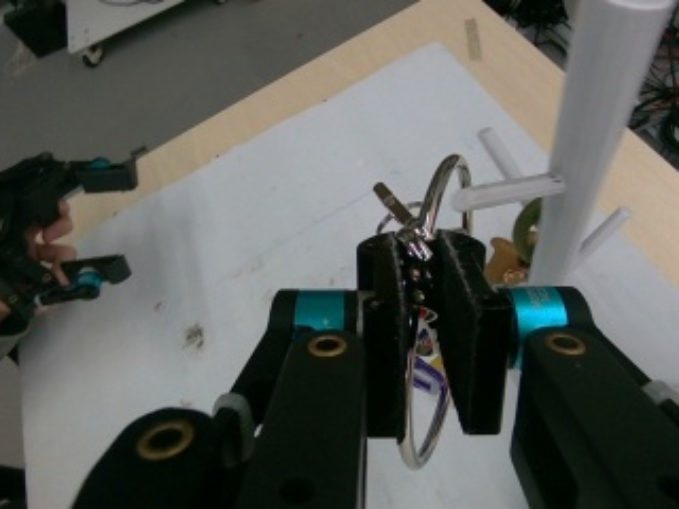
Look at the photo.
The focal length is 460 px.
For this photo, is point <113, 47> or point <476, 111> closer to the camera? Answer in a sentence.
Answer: It looks like point <476, 111> is nearer.
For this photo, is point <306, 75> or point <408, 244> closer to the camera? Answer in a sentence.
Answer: It looks like point <408, 244> is nearer.
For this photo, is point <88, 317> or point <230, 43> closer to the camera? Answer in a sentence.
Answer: It looks like point <88, 317> is nearer.
